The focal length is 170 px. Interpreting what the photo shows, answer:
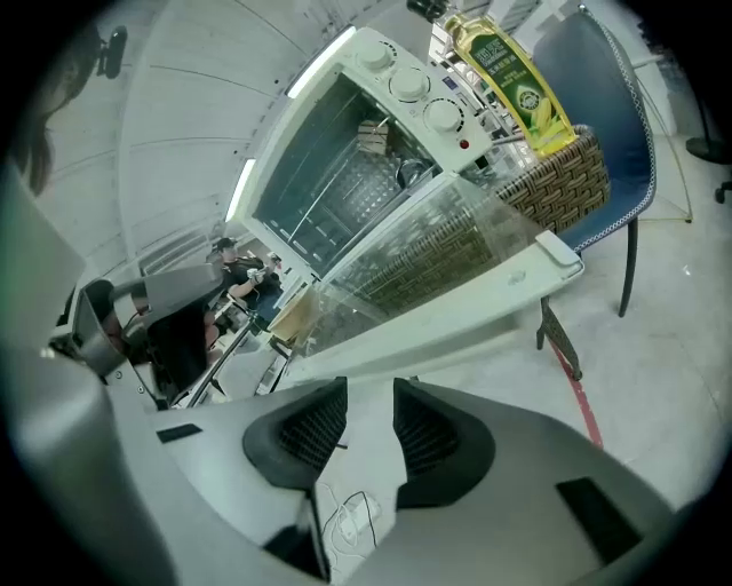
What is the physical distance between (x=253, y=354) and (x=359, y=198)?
1.190 m

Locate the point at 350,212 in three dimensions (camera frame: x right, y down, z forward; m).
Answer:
(-0.058, -0.249, 0.503)

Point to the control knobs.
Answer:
[411, 86]

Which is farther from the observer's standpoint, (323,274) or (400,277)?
(323,274)

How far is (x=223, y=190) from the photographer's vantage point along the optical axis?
217.3 cm

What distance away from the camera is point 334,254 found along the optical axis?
452mm

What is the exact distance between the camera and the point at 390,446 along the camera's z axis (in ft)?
2.095

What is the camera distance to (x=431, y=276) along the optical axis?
0.171m

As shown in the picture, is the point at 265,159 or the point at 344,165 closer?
the point at 265,159

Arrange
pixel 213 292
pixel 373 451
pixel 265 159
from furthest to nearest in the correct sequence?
pixel 373 451 → pixel 265 159 → pixel 213 292

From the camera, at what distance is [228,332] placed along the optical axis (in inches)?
82.59

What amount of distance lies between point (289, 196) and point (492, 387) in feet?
2.766

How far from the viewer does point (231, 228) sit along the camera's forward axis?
3.108 metres

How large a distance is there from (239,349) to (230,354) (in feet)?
0.480

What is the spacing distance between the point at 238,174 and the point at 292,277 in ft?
8.259

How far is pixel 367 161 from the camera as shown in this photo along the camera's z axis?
40.3 centimetres

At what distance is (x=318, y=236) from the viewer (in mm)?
440

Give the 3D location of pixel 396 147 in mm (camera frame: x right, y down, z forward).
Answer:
(65, -350, 340)
